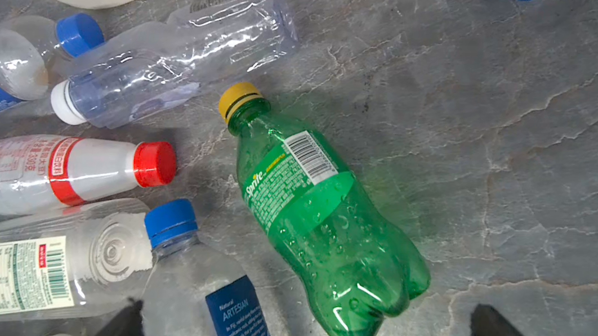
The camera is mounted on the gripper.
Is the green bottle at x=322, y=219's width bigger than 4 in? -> nope
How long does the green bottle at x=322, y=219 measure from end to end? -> 6.3 in
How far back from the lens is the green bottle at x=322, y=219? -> 7.6 in
